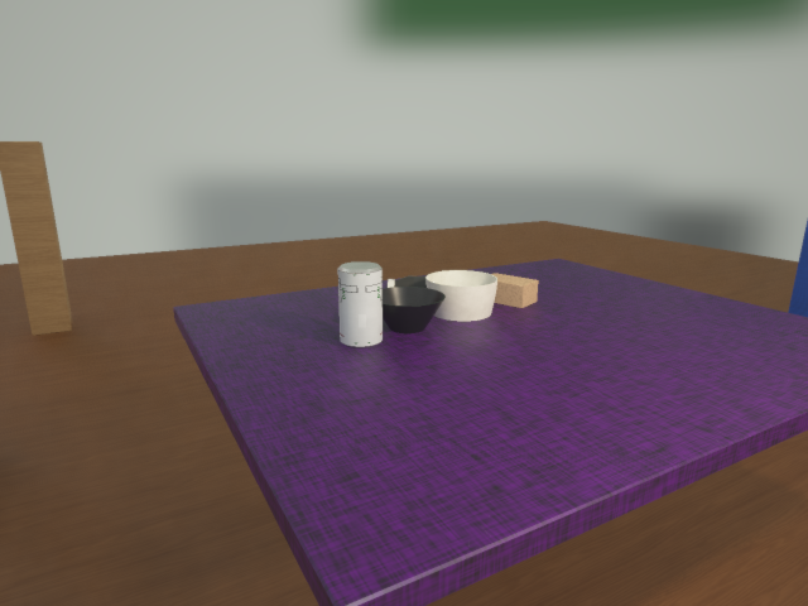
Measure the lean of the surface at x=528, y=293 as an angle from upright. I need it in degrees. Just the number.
0
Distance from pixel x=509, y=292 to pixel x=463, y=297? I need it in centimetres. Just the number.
14.5
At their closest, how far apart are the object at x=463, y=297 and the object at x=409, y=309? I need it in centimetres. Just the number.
0.9
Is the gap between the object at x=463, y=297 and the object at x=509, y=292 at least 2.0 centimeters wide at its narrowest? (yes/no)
Yes.
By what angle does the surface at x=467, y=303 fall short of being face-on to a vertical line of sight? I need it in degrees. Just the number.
82
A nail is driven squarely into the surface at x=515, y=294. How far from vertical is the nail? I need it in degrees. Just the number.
89
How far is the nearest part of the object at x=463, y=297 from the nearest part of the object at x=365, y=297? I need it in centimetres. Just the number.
14.0
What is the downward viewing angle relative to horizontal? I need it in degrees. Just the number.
16
